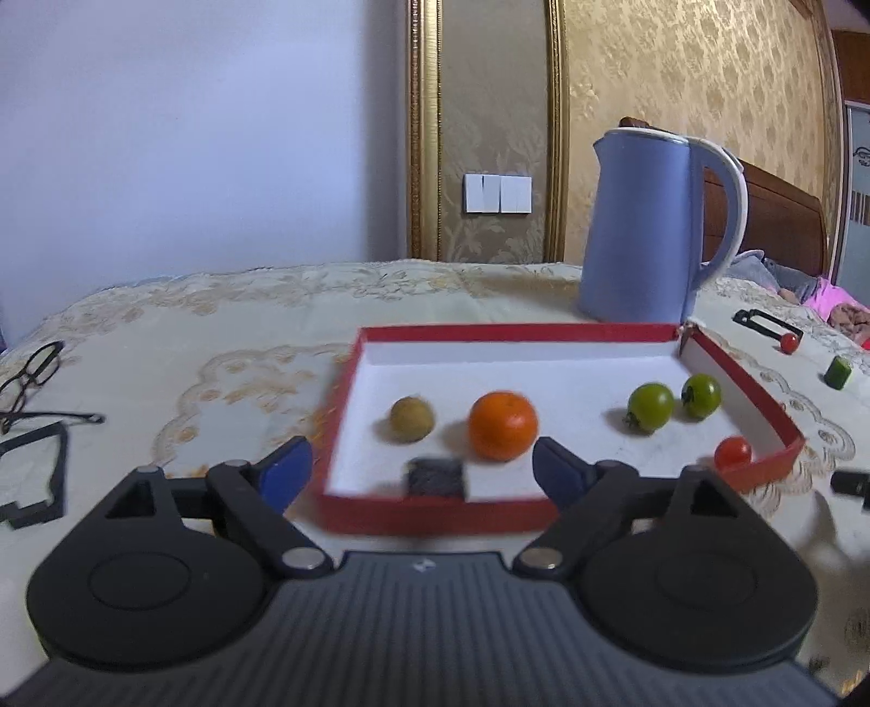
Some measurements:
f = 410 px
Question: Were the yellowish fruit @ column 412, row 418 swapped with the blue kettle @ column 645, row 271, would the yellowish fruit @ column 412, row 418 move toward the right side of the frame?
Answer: Yes

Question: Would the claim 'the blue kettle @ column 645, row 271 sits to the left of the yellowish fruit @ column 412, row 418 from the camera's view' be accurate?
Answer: No

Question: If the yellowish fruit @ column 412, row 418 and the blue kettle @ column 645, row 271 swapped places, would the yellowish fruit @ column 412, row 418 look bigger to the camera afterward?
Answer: No

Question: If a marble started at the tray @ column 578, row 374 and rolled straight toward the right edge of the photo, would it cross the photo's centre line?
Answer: No

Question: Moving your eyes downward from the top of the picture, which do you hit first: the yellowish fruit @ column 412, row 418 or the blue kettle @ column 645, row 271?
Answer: The blue kettle

